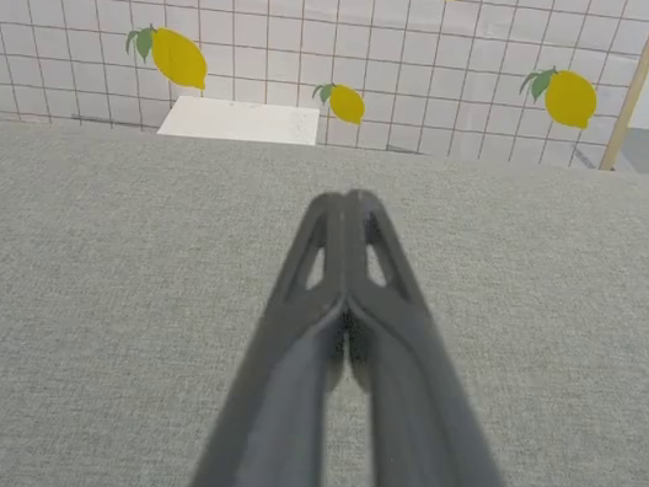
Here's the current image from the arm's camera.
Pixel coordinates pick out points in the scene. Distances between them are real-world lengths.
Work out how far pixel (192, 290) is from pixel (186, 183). 9.9 centimetres.
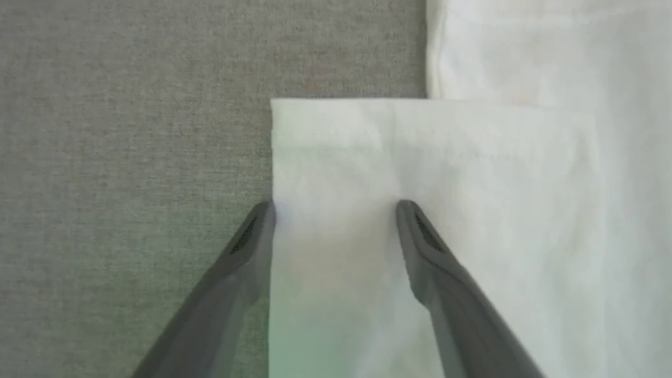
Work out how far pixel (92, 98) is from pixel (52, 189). 3.8 centimetres.
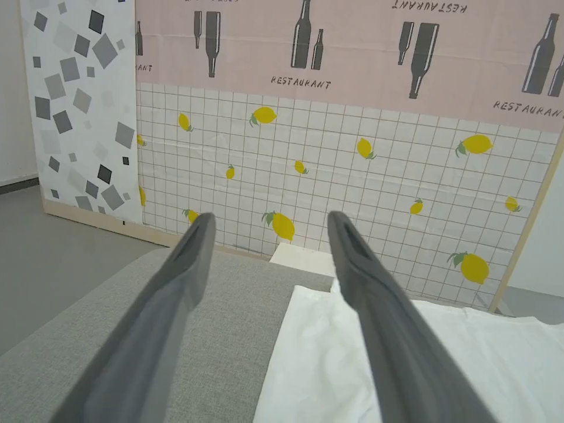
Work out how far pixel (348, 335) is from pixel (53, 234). 136.5 centimetres.
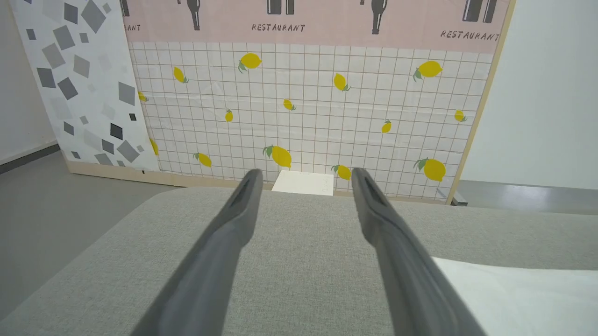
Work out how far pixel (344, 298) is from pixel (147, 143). 109.9 centimetres.
